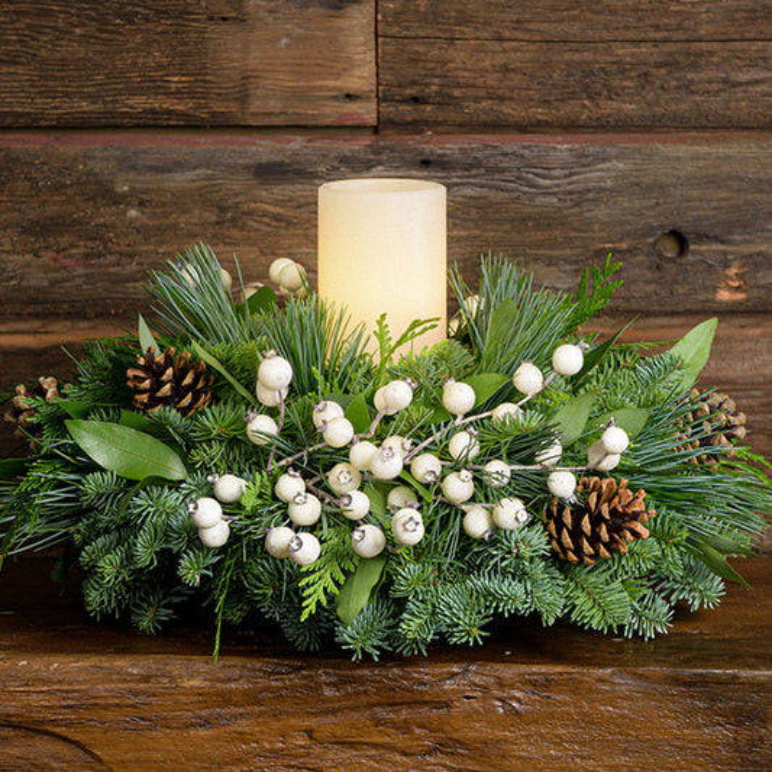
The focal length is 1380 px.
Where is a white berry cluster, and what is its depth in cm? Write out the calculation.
Location: (396, 462)
Opposite edges: (191, 506), (622, 432)
Span in the image = sqrt((622 - 191)^2 + (506 - 432)^2) = 437 px
Actual span: about 24.0 cm
Depth = focal length * actual span / span in the image = 1380 * 24.0 / 437 = 75.8 cm
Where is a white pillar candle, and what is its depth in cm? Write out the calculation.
Location: (384, 252)
Opposite edges: (357, 180), (420, 348)
Span in the image = sqrt((420 - 357)^2 + (348 - 180)^2) = 179 px
Actual span: about 11.0 cm
Depth = focal length * actual span / span in the image = 1380 * 11.0 / 179 = 84.8 cm
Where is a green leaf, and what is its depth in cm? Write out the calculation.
Location: (126, 451)
Opposite edges: (65, 425), (187, 474)
Span in the image = sqrt((187 - 65)^2 + (474 - 425)^2) = 131 px
Actual span: about 7.3 cm
Depth = focal length * actual span / span in the image = 1380 * 7.3 / 131 = 76.9 cm
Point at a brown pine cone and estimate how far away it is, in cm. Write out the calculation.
Location: (597, 520)
Opposite edges: (549, 539), (645, 504)
Span in the image = sqrt((645 - 549)^2 + (539 - 504)^2) = 102 px
Actual span: about 5.7 cm
Depth = focal length * actual span / span in the image = 1380 * 5.7 / 102 = 77.1 cm
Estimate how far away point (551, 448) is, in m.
0.781
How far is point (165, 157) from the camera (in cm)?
105.4
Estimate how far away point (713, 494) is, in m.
0.843
